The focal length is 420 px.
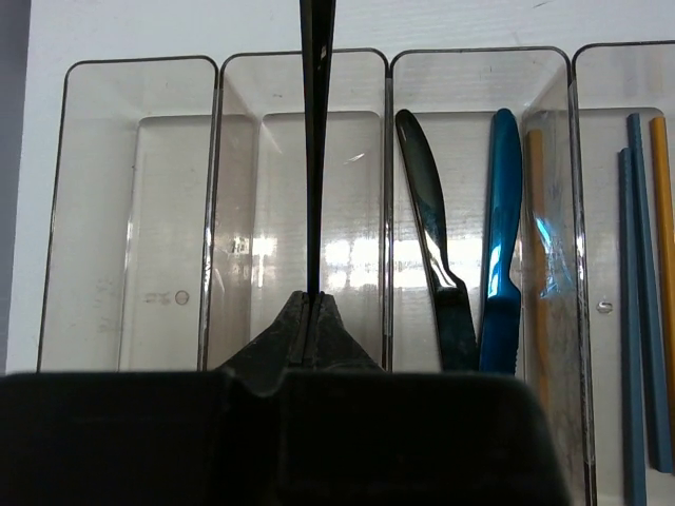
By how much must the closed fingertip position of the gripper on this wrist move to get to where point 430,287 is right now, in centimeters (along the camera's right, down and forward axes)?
(6.1, 0.0, 7.8)

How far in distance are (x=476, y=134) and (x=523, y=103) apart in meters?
0.029

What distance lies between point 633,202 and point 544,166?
0.053 meters

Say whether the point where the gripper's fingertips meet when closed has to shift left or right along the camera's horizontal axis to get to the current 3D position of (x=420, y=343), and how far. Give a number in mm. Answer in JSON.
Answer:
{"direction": "right", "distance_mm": 55}

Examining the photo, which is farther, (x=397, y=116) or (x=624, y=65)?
(x=397, y=116)

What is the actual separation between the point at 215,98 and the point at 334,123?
7.8cm

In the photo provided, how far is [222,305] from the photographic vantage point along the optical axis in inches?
9.05

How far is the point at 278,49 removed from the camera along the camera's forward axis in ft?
0.844

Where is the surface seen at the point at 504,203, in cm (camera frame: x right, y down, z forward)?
(9.6, -2.9, 22.5)

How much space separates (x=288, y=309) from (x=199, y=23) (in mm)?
229

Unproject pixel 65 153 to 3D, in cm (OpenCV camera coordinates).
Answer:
(-13.1, -5.2, 20.4)

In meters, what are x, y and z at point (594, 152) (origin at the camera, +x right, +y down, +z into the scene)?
(0.149, -0.059, 0.230)

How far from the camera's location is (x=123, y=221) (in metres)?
0.249

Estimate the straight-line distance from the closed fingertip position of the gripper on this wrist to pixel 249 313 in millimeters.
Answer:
100

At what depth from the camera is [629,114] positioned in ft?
0.754

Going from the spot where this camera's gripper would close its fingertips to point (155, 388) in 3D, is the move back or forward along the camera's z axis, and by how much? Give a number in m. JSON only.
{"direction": "back", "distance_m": 0.116}

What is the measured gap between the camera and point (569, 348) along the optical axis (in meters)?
0.180

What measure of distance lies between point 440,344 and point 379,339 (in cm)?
3.3

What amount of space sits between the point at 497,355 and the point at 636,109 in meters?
0.159

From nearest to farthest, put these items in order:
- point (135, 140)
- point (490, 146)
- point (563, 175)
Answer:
point (563, 175) → point (490, 146) → point (135, 140)

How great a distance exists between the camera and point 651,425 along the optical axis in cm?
21.1

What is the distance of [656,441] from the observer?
0.684 ft

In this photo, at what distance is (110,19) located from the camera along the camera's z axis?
0.893 feet

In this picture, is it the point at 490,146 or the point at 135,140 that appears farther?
the point at 135,140

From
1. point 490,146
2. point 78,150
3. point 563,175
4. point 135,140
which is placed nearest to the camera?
point 563,175

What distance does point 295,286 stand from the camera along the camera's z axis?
237 mm
